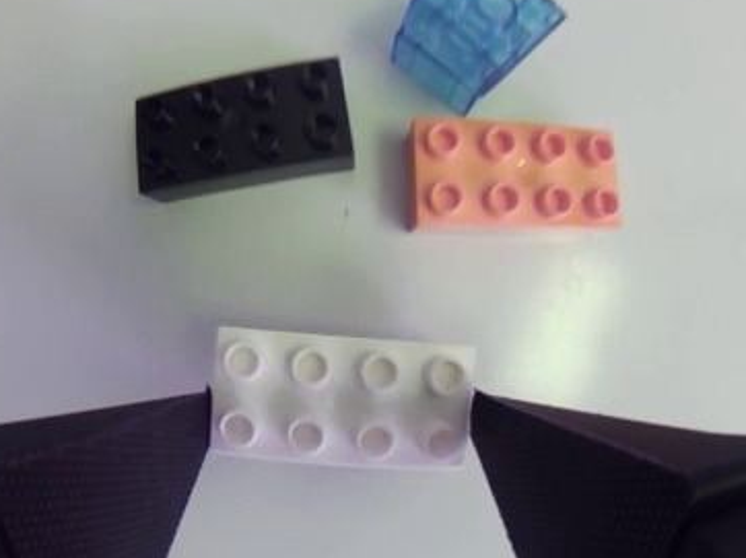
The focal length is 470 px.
To push the orange long brick at (512, 176) toward the black long brick at (246, 128), should I put my hand on the left or right side of the orange long brick at (512, 176), as seen from the camera?
=> Right.
Which piece, right or left, would the black long brick at (246, 128) land in if the picture were sliced top to bottom at a point between the orange long brick at (512, 176) and the black long brick at (246, 128)?
=> Left.
